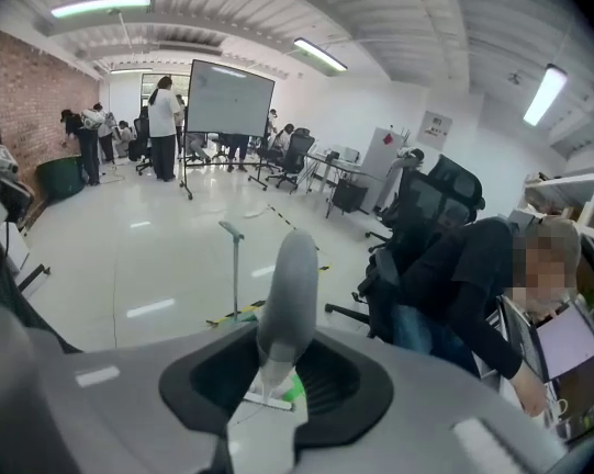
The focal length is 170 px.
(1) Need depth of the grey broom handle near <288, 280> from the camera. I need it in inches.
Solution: 2.4 in.
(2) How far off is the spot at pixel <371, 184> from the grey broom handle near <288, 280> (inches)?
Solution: 134.4 in.
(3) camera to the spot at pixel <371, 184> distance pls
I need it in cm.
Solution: 299.3 cm.
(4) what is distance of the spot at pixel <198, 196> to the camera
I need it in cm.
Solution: 208.6 cm.
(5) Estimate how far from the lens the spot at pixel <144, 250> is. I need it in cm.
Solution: 108.5 cm.
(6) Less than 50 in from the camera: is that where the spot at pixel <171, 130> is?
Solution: No.
